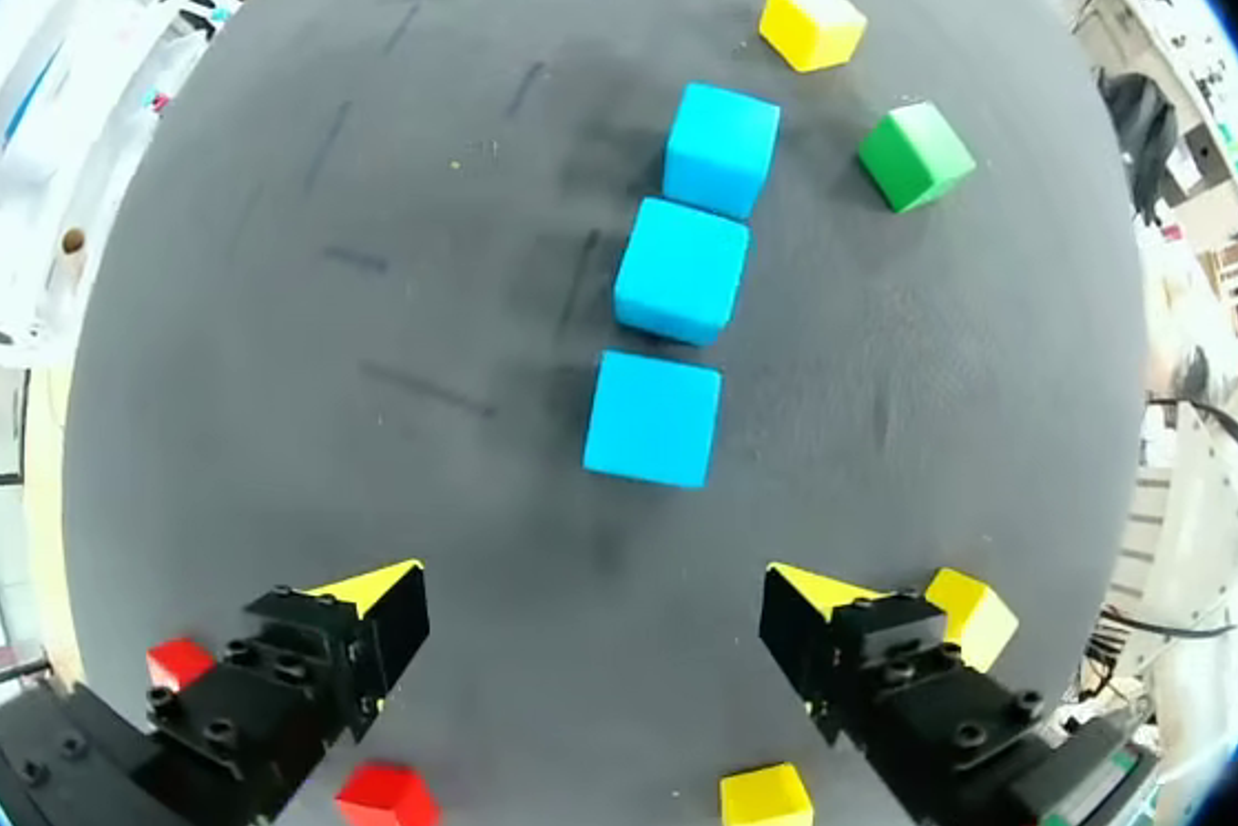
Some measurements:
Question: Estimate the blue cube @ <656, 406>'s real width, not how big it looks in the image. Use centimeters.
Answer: I'd say 3.1 cm.

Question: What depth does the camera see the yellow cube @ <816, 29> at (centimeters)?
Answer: Close to 11.9 cm.

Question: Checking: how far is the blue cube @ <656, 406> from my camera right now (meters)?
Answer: It's roughly 0.114 m from the lens.

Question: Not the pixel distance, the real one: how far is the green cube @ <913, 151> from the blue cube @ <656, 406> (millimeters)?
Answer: About 126 mm.

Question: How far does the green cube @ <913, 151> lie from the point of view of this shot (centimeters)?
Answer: Maybe 11.3 cm.

